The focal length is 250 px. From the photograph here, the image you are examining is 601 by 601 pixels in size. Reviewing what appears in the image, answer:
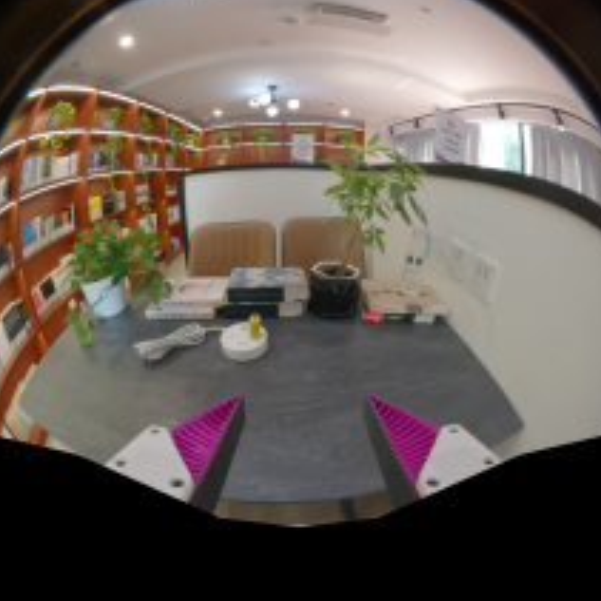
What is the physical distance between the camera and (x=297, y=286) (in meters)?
0.61

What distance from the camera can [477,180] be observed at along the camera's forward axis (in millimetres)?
435

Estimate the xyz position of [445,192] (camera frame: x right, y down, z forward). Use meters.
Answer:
(0.422, -0.314, 0.582)

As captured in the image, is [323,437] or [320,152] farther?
[320,152]

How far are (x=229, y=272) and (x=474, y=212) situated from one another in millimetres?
1002

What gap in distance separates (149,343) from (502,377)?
78.0cm

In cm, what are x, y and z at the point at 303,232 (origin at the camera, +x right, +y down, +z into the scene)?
(1.4, -32.2, 114.4)

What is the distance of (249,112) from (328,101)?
1.57 meters

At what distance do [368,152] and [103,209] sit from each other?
93.94 inches

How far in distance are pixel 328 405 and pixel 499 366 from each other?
39.5 cm

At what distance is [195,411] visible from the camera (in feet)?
1.20

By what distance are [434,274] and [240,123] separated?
4.80m

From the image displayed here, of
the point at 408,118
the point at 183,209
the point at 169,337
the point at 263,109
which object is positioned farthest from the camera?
the point at 263,109

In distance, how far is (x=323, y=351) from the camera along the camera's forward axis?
523 mm

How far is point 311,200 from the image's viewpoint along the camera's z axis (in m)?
1.56

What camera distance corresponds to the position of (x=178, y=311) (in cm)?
61.3

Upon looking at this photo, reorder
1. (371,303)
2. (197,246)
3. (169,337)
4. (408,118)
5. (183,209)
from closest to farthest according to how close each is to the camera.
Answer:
(169,337) → (371,303) → (197,246) → (183,209) → (408,118)

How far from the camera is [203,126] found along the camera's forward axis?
3.69 metres

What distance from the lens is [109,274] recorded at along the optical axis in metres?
0.56

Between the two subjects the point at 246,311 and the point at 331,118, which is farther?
the point at 331,118

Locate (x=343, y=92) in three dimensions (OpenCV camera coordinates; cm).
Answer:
(53.4, -258.6, 222.9)

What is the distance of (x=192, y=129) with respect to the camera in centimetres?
332.8

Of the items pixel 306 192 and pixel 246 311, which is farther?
pixel 306 192
